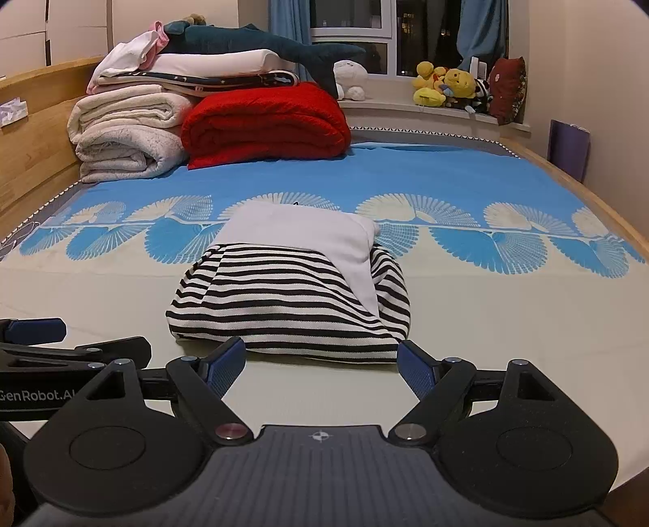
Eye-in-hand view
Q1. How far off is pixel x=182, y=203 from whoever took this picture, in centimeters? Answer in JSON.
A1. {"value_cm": 71.8}

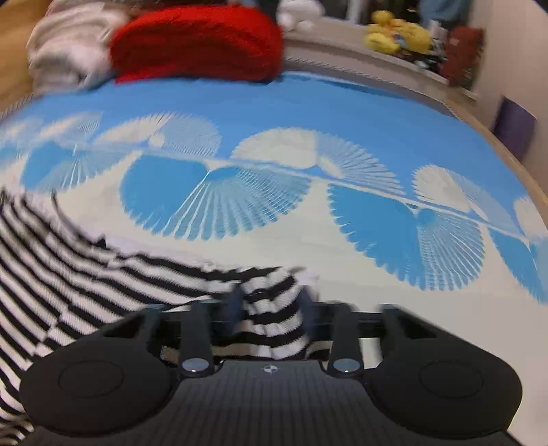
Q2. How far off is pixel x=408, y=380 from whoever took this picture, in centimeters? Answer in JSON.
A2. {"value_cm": 4.5}

